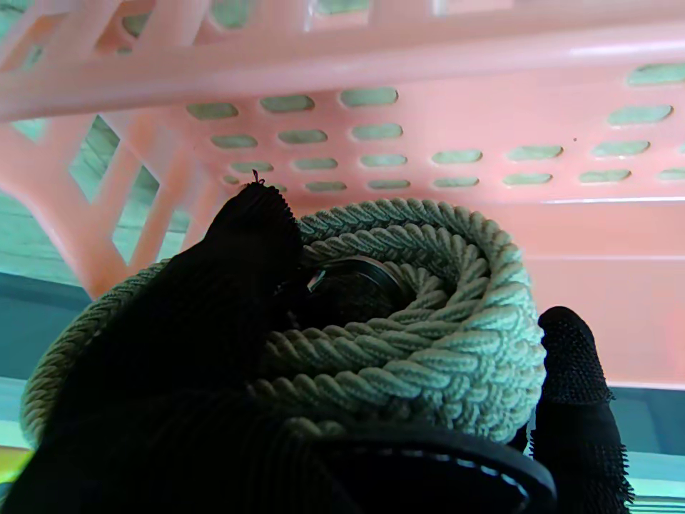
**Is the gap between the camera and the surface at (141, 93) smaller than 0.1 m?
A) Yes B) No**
A

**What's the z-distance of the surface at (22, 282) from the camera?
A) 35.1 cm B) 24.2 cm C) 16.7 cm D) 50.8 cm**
A

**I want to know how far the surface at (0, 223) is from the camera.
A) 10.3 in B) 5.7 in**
A

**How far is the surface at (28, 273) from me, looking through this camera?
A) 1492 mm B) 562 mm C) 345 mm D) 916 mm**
C

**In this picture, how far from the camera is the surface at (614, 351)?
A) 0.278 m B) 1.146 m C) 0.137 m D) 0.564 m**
C

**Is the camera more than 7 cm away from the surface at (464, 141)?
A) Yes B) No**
A

